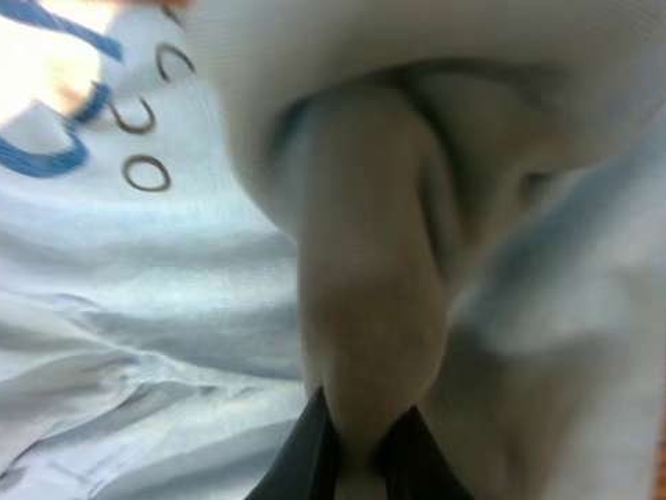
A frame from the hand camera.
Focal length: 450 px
The image puts the point at 645,478 at a depth of 17 cm.
The segment joining the point at 645,478 and the point at 459,303 has a length of 11 cm.
In camera coordinates, the point at 24,252 has a depth of 18 cm.
The camera is separated from the point at 459,303 by 16 cm.
